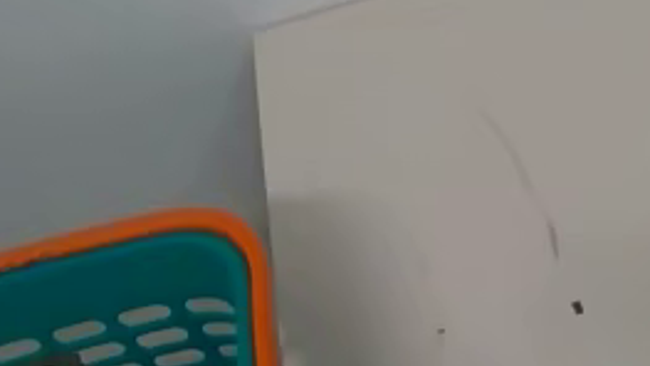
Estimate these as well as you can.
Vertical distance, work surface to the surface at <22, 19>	5cm
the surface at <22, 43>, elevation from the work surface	4cm
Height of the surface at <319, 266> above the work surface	0cm
